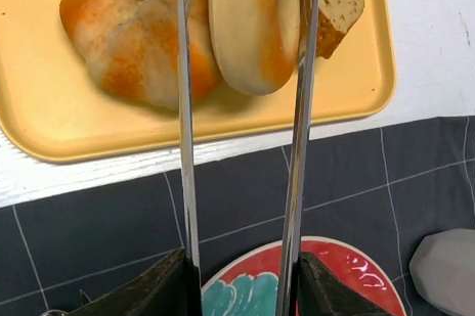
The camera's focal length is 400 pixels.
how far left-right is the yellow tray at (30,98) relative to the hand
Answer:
left by 142 mm
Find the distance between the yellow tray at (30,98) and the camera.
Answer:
roughly 256 mm
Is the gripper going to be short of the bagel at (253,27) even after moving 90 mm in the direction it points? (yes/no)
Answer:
yes
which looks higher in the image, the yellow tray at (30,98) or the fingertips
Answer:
the yellow tray at (30,98)
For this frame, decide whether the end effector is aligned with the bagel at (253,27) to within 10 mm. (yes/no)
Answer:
no
